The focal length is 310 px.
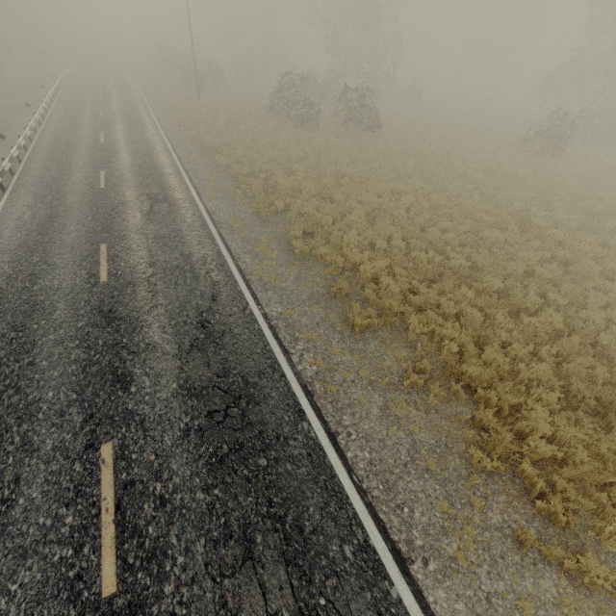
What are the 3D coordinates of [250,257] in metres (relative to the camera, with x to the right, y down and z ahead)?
(-1.99, -1.75, 10.70)

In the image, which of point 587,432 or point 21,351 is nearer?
point 587,432

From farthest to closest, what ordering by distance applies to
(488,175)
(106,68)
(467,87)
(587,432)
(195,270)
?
(467,87), (106,68), (488,175), (195,270), (587,432)

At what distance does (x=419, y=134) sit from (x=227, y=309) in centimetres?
2442

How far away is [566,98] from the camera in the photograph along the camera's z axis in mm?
27938

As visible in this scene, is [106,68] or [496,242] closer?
[496,242]

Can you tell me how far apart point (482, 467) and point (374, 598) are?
2.91 meters

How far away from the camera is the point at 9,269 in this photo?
9.23 m

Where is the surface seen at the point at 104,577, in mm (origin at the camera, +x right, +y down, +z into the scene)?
(-2791, 3701, 4223)

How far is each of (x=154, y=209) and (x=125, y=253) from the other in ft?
11.0

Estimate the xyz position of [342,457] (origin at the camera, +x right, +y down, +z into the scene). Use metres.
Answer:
(0.64, 2.79, 5.74)

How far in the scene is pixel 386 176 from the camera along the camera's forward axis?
17.4 metres

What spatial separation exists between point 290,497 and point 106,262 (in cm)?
877

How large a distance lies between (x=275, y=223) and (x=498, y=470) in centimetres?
1061

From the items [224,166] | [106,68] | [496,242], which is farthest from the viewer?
[106,68]

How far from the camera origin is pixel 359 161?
1878 cm

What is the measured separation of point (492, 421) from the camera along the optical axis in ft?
20.7

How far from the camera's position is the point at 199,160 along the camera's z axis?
58.7 ft

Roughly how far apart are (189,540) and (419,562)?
3496mm

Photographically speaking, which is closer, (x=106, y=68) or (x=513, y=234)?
(x=513, y=234)

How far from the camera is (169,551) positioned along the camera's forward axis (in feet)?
14.7

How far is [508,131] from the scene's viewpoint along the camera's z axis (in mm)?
24938

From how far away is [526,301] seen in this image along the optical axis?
9.30 m
